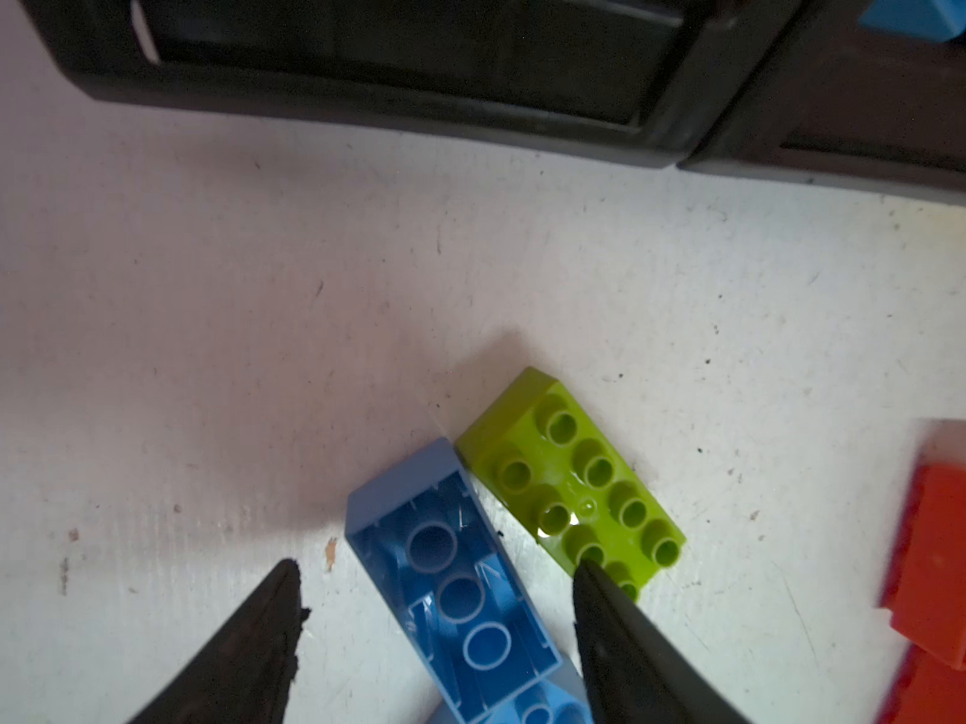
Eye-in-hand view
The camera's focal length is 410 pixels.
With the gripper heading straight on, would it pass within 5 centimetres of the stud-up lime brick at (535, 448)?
Yes.
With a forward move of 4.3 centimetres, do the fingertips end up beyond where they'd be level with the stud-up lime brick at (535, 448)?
Yes.
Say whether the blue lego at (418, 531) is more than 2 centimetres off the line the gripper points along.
No.
